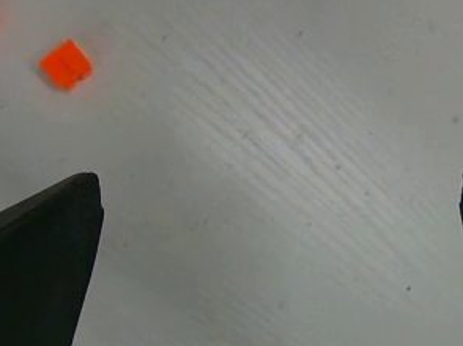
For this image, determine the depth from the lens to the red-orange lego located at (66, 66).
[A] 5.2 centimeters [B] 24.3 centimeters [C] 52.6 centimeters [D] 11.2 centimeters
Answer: [B]
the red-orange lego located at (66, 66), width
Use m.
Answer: 0.016 meters
